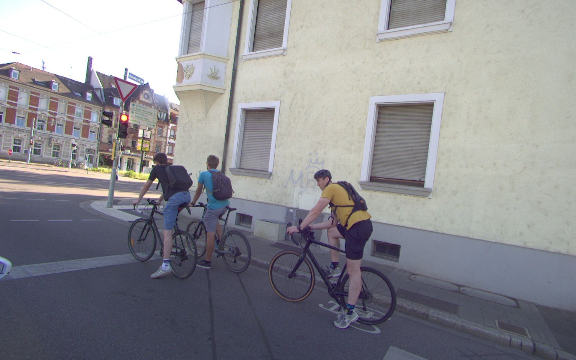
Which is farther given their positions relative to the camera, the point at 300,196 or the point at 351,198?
the point at 300,196

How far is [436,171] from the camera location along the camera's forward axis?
6056 millimetres

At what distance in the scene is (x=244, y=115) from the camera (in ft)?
29.3

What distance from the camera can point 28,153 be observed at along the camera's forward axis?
1662 inches

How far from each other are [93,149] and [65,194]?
1953 inches

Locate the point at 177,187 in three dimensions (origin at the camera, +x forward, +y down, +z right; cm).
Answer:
(431, 0, -163)

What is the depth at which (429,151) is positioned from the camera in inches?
241

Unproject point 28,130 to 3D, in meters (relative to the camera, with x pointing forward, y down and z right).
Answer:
(45.58, -8.48, -40.17)

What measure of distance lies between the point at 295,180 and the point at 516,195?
15.2 ft

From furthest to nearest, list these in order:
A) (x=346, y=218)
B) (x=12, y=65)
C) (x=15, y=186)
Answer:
(x=12, y=65), (x=15, y=186), (x=346, y=218)

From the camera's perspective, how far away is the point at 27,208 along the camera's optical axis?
8.25 m

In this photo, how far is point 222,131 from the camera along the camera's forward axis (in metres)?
9.21

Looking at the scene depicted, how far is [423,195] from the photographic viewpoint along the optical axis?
19.9 feet

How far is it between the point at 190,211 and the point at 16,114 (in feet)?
188

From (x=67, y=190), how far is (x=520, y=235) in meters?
16.7

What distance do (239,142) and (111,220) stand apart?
414cm

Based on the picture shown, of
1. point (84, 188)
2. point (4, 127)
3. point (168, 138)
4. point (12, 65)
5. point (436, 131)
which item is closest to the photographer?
point (436, 131)

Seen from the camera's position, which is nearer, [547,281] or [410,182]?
[547,281]

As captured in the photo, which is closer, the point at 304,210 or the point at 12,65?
the point at 304,210

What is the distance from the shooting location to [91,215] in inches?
341

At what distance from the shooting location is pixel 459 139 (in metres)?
5.86

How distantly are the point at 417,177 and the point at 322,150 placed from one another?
2.29m

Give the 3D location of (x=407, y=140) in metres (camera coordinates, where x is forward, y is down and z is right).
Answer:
(6.51, -1.00, 2.60)
